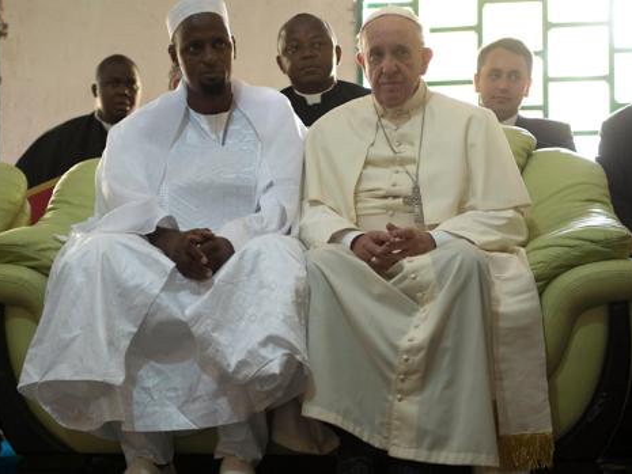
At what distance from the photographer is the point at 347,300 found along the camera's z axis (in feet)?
11.1

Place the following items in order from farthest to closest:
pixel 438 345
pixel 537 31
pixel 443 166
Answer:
pixel 537 31
pixel 443 166
pixel 438 345

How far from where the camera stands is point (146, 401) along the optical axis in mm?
3494

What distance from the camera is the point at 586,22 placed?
8.30 m

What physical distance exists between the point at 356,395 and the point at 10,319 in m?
1.32

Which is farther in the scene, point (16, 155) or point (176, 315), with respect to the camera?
point (16, 155)

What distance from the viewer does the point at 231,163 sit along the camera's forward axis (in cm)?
418

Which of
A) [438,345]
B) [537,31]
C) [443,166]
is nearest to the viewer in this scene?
[438,345]

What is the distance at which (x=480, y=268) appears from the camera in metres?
3.36

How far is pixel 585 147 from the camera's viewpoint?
26.7 ft

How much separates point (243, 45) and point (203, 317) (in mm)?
5259

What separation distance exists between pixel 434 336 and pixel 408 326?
112 millimetres

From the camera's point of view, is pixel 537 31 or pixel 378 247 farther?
pixel 537 31

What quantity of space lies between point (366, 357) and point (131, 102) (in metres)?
3.85

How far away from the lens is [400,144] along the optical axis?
13.5ft

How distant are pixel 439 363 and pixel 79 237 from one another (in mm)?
1350

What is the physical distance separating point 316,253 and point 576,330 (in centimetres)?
88

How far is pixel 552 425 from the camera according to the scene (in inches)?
138

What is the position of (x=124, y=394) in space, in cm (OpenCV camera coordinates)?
(-61, 50, 346)

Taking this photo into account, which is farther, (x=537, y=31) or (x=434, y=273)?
(x=537, y=31)

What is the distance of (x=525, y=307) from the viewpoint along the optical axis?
346cm

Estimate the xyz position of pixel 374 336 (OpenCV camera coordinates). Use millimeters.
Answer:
(180, 306, 3380)

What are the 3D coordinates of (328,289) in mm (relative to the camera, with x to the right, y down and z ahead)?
(38, 165, 3418)
